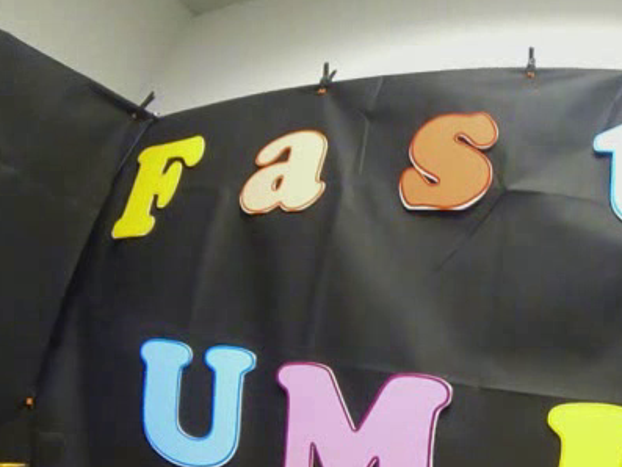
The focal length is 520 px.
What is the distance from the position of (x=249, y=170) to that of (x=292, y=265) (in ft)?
1.44

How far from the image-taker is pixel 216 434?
1.12 metres

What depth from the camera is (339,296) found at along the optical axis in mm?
1090

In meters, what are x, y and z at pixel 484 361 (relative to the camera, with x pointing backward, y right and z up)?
(-0.845, 0.314, -0.264)

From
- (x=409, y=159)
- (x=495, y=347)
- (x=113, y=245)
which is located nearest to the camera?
(x=495, y=347)

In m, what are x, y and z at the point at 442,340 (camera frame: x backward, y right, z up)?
(-0.912, 0.249, -0.232)

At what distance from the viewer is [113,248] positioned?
1751 millimetres

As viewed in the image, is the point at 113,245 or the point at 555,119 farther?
the point at 113,245

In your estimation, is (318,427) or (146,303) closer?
(318,427)

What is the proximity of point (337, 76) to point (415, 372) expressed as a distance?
3.750 feet

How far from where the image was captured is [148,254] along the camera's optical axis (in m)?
1.59

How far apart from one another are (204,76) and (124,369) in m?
1.43

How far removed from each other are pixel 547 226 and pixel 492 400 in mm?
406

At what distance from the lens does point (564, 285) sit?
83.1 cm

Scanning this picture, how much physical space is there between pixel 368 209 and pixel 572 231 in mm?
473

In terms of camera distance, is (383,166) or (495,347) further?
(383,166)

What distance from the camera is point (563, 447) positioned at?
68.7cm

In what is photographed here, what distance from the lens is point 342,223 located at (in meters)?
1.19

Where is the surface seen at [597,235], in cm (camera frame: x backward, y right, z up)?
(-84.4, 53.6, 1.2)

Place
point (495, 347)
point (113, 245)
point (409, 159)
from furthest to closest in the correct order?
point (113, 245), point (409, 159), point (495, 347)

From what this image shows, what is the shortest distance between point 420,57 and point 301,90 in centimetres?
38.4

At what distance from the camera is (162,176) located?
1.76 meters

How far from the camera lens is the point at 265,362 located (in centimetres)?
112.4
